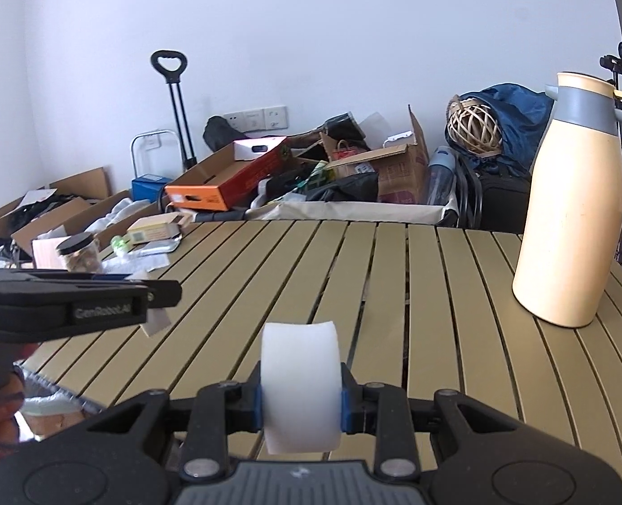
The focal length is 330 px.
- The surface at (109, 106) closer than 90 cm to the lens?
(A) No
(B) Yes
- (A) No
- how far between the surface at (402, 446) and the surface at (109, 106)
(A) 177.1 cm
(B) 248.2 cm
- (A) 177.1 cm
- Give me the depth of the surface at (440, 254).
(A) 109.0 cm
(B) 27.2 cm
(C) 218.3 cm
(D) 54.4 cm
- (D) 54.4 cm
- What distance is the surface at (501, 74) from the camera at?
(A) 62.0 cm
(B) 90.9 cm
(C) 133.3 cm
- (B) 90.9 cm
